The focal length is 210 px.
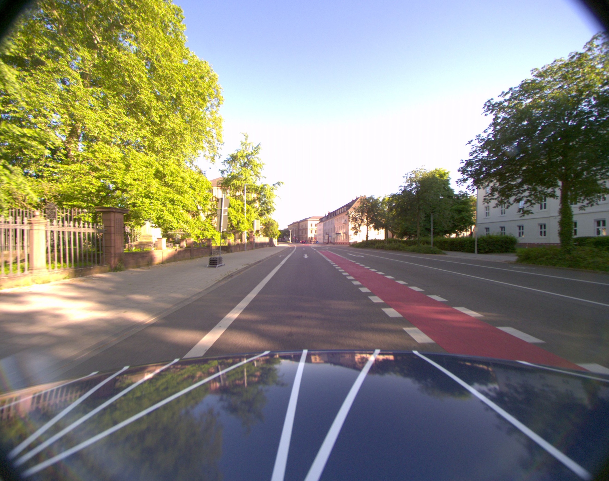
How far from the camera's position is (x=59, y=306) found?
525 cm

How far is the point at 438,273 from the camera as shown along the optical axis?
963cm

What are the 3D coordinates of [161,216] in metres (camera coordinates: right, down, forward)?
(-7.35, -1.34, 10.91)

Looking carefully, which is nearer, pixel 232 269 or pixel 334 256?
pixel 232 269

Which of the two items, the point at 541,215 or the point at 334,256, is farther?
the point at 541,215

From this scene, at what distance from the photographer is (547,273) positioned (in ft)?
32.7

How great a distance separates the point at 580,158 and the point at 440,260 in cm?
834

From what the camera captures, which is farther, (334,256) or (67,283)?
(334,256)

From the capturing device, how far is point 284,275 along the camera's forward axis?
32.7 feet

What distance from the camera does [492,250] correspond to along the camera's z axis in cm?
2266

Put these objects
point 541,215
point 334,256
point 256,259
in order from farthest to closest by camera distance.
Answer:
1. point 541,215
2. point 334,256
3. point 256,259

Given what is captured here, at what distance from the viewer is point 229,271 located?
1088 centimetres

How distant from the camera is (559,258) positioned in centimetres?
1136

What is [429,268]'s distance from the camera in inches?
445

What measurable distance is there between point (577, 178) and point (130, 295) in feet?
62.9

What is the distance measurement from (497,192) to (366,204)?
27.0 meters

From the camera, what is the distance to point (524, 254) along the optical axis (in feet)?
43.4

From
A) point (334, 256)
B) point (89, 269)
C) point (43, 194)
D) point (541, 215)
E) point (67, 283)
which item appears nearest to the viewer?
point (67, 283)

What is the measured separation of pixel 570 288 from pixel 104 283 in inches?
603

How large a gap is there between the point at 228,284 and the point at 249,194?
42.2 m

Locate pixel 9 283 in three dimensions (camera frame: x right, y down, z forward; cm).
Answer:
(-822, 111, 592)

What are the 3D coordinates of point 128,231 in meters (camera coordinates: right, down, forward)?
(-10.26, -0.63, 12.37)

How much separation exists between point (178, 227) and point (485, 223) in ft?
166
